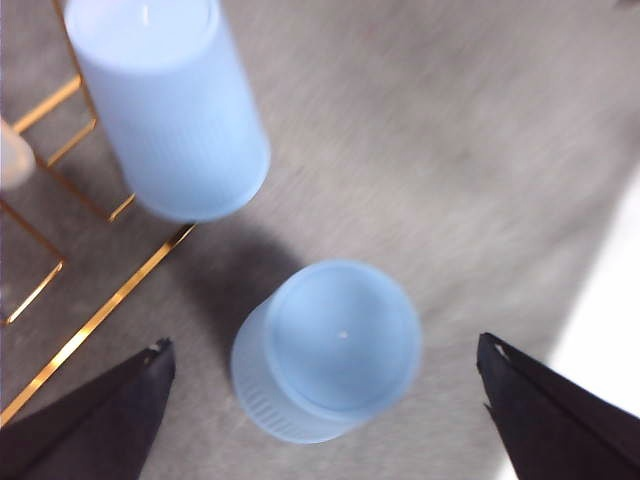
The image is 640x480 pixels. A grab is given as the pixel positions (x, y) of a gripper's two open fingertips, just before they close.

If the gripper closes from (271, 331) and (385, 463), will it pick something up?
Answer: No

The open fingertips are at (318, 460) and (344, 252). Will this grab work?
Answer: Yes

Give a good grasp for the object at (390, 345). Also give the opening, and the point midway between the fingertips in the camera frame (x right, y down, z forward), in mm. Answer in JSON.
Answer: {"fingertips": [[274, 267], [385, 433]], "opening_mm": 78, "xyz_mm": [0, 42, 181]}

